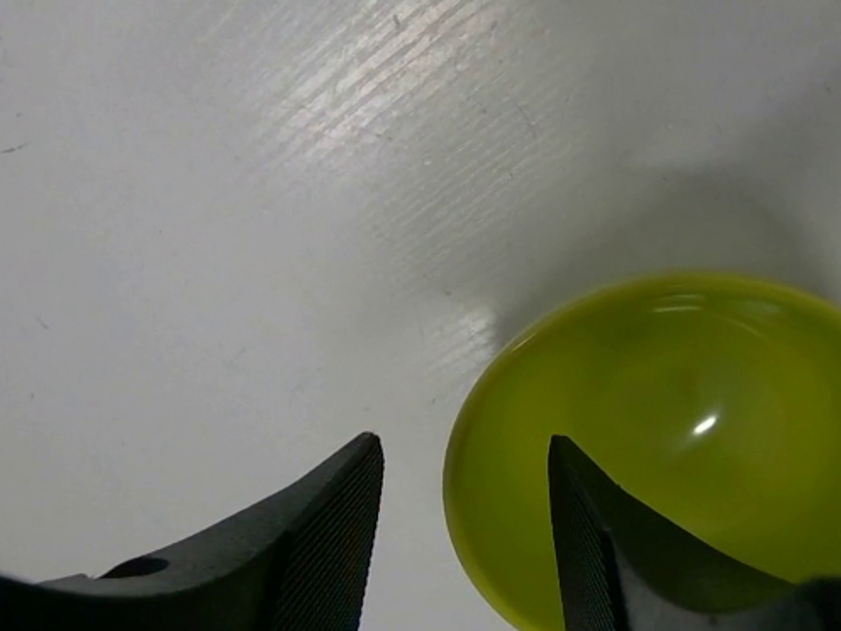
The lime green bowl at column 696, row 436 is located 0.081 meters from the end effector's fingertips.
